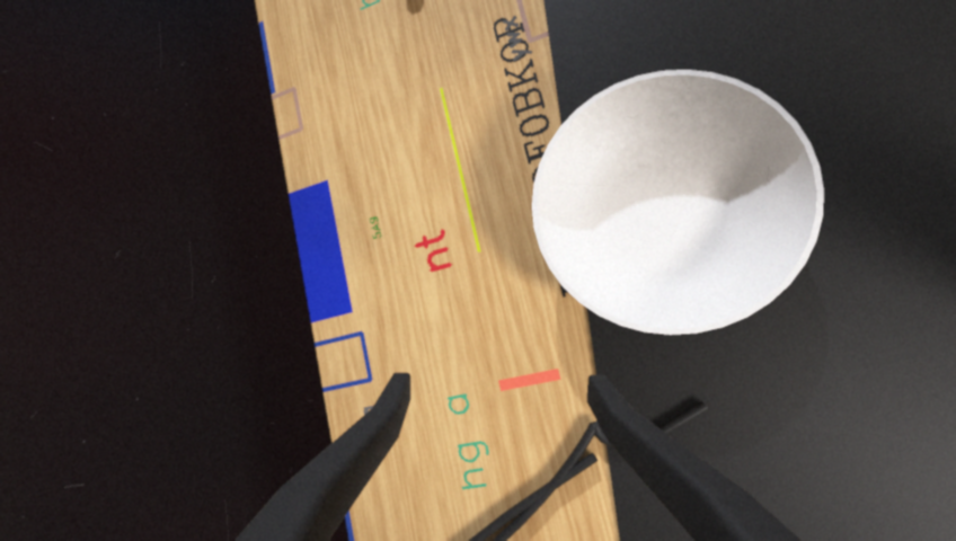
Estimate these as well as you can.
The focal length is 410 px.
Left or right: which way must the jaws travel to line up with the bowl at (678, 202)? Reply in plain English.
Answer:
The bowl at (678, 202) is positioned to the gripper's right.
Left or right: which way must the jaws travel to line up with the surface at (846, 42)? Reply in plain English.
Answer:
The surface at (846, 42) is positioned to the gripper's right.
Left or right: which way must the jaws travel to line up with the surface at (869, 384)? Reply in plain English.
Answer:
The surface at (869, 384) is positioned to the gripper's right.
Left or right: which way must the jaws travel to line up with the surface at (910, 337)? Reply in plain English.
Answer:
The surface at (910, 337) is positioned to the gripper's right.
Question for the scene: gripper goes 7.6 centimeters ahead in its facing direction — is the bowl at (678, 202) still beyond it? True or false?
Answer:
true
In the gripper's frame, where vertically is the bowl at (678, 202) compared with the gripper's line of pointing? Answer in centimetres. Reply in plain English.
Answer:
The up/down move of the end effector in its own frame that lines it up with the bowl at (678, 202) is 6.7 centimeters up.
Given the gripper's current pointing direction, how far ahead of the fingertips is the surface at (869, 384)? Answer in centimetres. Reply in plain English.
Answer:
Looking down the gripper's axis, the fingertips are behind the surface at (869, 384) by 6.8 centimeters.
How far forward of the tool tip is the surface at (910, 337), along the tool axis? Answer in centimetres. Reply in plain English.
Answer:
Measured along the approach axis, the fingertips are short of the surface at (910, 337) by 7.0 centimeters.
